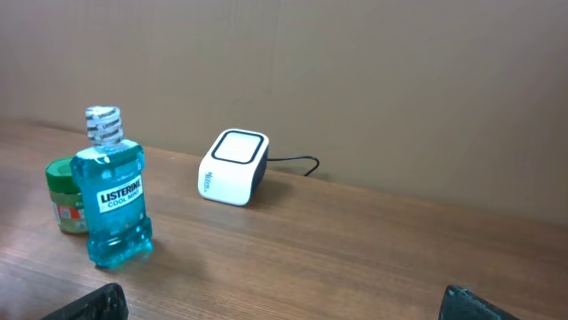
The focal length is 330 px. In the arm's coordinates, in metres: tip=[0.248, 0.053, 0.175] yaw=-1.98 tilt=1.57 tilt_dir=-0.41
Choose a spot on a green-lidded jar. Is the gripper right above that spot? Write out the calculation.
Green-lidded jar: at (63, 190)
Spot straight below the gripper: below the image
Gap right in the image: about -0.251 m
Gap up in the image: about 0.270 m
Image right, in the arm's axes = (cos(yaw), sin(yaw)) = (cos(-1.98), sin(-1.98)) = (-0.398, -0.917)
Image up, in the arm's axes = (-sin(yaw), cos(yaw)) = (0.917, -0.398)
Move = gap right * image right + gap up * image up = -0.251 * (-0.398, -0.917) + 0.270 * (0.917, -0.398) = (0.347, 0.123) m
New position = tip + move = (0.248, 0.053) + (0.347, 0.123) = (0.595, 0.176) m
Length of the move = sqrt(0.347^2 + 0.123^2) = 0.368 m
Lined up (within 0.02 m)? 0.368 >= 0.02, so no
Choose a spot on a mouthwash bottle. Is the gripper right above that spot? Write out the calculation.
Mouthwash bottle: at (109, 165)
Spot straight below the gripper: below the image
Gap right in the image: about -0.170 m
Gap up in the image: about 0.228 m
Image right, in the arm's axes = (cos(yaw), sin(yaw)) = (cos(-1.98), sin(-1.98)) = (-0.398, -0.917)
Image up, in the arm's axes = (-sin(yaw), cos(yaw)) = (0.917, -0.398)
Move = gap right * image right + gap up * image up = -0.170 * (-0.398, -0.917) + 0.228 * (0.917, -0.398) = (0.277, 0.065) m
New position = tip + move = (0.248, 0.053) + (0.277, 0.065) = (0.525, 0.118) m
Length of the move = sqrt(0.277^2 + 0.065^2) = 0.285 m
Lined up (within 0.02 m)? 0.285 >= 0.02, so no
